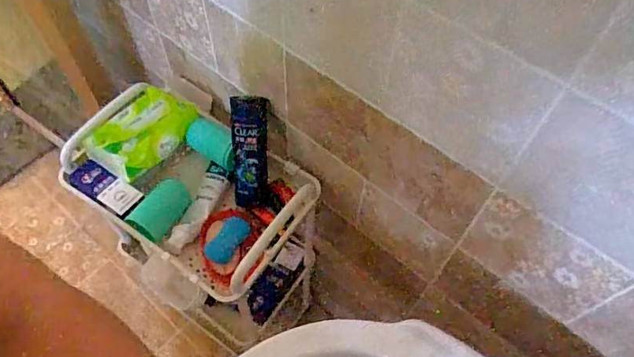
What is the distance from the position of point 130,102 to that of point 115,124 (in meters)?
0.063

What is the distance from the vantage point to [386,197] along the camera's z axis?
2.230ft

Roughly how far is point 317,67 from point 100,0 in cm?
51.9

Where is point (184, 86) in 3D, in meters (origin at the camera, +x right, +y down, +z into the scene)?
(-0.263, -0.182, 0.936)

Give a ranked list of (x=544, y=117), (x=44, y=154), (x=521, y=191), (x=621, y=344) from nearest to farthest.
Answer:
(x=544, y=117)
(x=521, y=191)
(x=621, y=344)
(x=44, y=154)

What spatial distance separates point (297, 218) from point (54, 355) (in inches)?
17.54

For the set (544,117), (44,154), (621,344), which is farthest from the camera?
(44,154)

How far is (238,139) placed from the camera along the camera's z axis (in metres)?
0.760

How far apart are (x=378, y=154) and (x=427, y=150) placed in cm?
8.8

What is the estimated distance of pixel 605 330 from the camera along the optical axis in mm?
537

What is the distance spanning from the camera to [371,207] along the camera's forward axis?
0.724 metres

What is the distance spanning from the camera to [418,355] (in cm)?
52.7

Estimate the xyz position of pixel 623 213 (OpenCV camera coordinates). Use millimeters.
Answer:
(265, 31, 414)

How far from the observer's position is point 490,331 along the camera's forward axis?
0.700 meters

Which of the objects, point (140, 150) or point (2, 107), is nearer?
point (140, 150)

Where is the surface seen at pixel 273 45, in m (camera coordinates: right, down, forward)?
(-0.058, -0.177, 0.629)

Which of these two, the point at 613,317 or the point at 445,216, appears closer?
the point at 613,317

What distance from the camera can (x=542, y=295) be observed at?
57.6 centimetres

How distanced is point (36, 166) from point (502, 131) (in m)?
1.677

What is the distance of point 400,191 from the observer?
2.112 ft

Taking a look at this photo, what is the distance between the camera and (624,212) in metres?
0.411

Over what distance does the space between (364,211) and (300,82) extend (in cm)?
22.8

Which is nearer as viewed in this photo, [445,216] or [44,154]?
[445,216]
